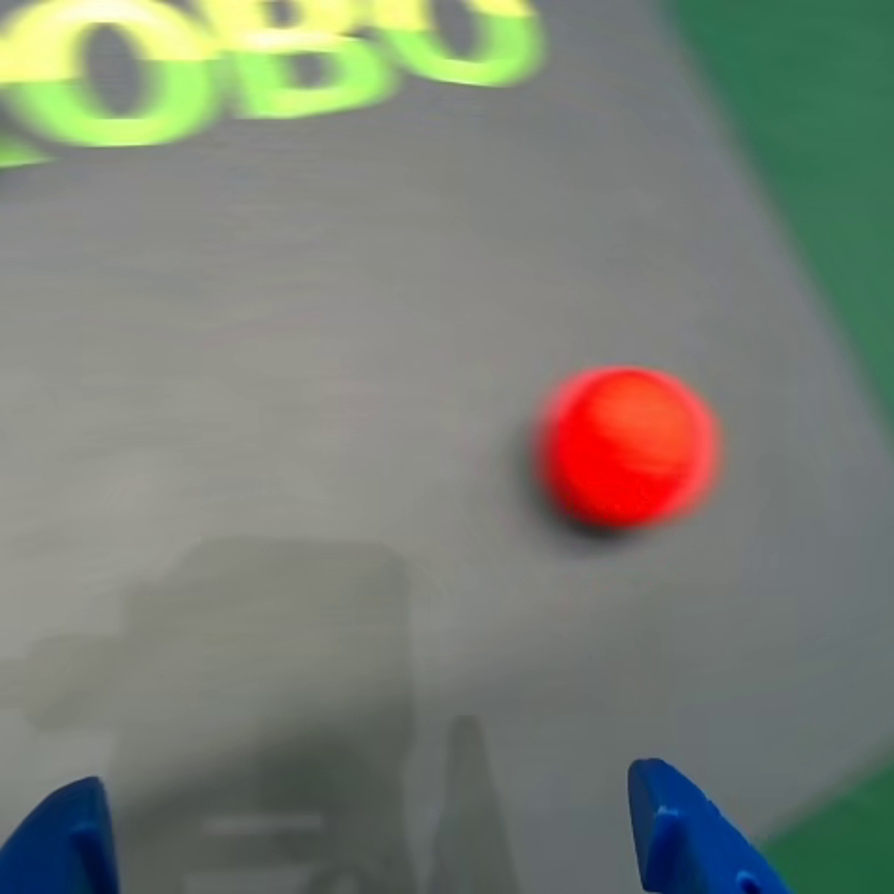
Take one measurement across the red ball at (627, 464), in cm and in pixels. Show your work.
Physical size ~ 3.1 cm
Edges: (627, 367), (627, 528)
Size in the image = 528 - 367 = 161 px
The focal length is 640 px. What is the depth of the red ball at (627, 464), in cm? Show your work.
Distance from the camera = focal length * physical size / size in the image = 640 * 3.1 / 161 = 12.3 cm
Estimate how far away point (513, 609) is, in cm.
13.5
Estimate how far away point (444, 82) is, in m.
0.157
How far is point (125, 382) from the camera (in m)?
0.129
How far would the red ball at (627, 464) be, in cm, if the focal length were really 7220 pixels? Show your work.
Distance from the camera = focal length * physical size / size in the image = 7220 * 3.1 / 161 = 139.0 cm
